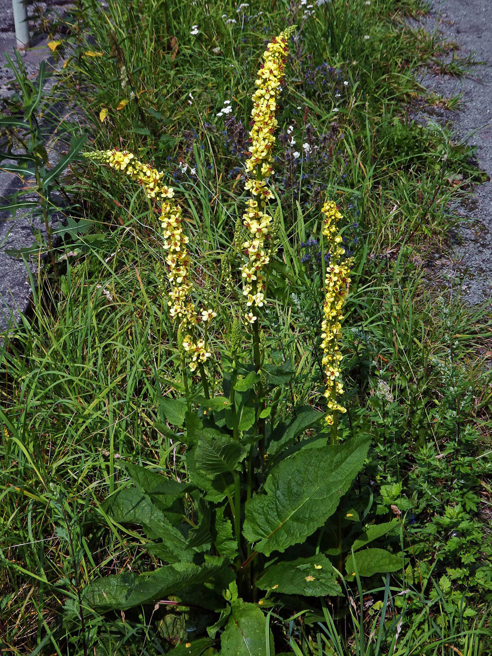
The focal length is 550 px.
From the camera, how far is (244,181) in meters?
3.41

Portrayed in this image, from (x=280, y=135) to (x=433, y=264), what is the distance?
1282 millimetres

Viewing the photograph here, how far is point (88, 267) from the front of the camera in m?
3.13

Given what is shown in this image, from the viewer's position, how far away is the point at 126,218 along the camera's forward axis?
10.8 ft

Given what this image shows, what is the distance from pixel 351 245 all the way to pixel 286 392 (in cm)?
102

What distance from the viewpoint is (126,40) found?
12.2 ft

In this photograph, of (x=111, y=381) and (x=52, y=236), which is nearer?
(x=111, y=381)

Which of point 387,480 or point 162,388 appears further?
point 162,388

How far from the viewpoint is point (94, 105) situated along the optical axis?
11.8 feet

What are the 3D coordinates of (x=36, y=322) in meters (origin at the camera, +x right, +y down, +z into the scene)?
(-1.11, -0.03, 2.92)

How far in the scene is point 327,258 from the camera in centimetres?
318

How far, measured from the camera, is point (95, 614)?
1903 millimetres

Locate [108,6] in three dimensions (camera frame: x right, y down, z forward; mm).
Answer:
(-1075, -2516, 4281)

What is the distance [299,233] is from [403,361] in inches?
38.1

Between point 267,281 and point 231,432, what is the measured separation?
2.04 ft

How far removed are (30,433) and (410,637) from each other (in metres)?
1.73

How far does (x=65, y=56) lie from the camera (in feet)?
13.4

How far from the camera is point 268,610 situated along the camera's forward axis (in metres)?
2.05

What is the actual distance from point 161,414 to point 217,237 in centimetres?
135

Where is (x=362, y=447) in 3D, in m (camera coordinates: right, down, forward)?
(0.38, 0.39, 1.80)

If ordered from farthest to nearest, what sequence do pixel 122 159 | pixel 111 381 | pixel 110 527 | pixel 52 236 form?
pixel 52 236
pixel 111 381
pixel 110 527
pixel 122 159

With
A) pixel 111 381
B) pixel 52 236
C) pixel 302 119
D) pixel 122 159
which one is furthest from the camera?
pixel 302 119

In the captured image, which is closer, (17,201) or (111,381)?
(111,381)
